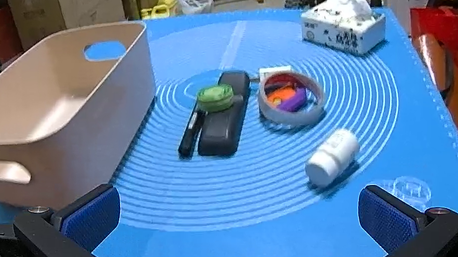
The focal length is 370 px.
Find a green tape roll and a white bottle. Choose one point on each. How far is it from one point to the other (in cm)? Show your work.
Green tape roll: at (213, 97), depth ≈ 48.9 cm
White bottle: at (332, 157), depth ≈ 37.7 cm
Offset across the image ≈ 14.6 cm
Depth offset = 48.9 − 37.7 = 11.2 cm
Distance = √(offset across the image² + depth offset²) = √(14.6² + 11.2²) = 18.4 cm
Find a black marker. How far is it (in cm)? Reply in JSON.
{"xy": [192, 127], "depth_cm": 48.3}
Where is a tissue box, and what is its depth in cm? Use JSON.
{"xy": [345, 27], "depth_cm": 61.6}
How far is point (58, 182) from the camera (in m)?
0.347
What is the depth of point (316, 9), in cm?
68.2
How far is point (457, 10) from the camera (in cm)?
121.2
